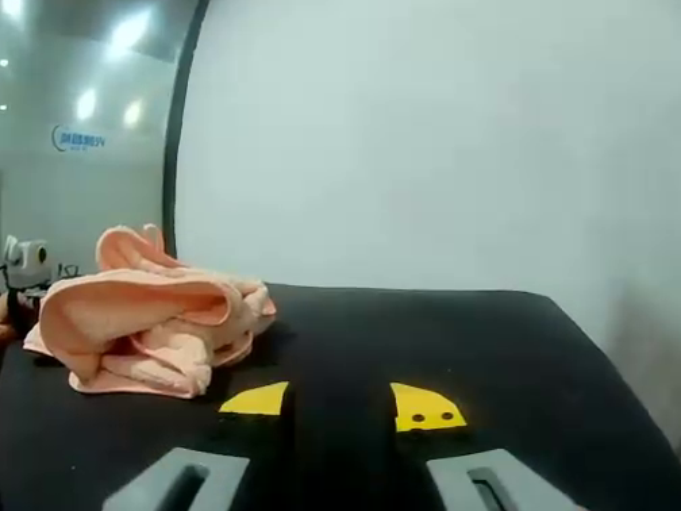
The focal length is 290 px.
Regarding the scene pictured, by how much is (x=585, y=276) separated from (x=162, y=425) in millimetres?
649

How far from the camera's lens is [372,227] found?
0.631 meters

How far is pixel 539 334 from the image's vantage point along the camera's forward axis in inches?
10.50

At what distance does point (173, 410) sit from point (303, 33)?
3.075 ft

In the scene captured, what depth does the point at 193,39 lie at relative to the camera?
95.5 cm

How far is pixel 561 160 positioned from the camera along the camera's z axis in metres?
0.396

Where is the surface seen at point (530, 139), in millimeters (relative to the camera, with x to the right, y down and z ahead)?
(361, -221, 425)

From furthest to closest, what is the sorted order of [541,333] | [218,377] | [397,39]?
[397,39]
[541,333]
[218,377]

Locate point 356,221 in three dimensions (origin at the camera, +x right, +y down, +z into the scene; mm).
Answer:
(35, -79, 648)

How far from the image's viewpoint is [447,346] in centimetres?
26.5

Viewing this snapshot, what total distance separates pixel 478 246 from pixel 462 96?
31.1 centimetres

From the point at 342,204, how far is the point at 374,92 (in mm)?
281

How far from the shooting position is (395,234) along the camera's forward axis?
0.606m

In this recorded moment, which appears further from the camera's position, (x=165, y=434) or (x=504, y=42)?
(x=504, y=42)

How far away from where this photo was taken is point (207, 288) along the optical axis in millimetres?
211

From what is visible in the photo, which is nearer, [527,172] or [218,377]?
[218,377]

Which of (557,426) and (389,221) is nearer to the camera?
(557,426)

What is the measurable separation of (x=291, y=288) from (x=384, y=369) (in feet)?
1.612

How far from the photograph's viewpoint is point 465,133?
0.495 metres

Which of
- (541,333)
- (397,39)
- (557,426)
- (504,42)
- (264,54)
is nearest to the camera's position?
(557,426)

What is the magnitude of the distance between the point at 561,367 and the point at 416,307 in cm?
26.9

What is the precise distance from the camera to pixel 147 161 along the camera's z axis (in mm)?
930

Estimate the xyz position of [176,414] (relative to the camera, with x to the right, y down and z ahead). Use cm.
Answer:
(-11.1, 10.7, 14.7)
